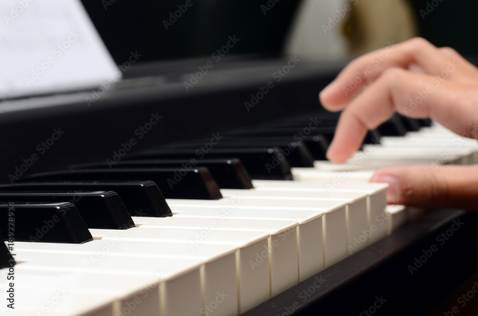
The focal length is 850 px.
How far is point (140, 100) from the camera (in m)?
0.458
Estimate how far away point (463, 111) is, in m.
0.423
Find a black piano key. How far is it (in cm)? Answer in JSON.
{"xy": [160, 176], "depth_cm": 37.2}
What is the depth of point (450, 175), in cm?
39.4
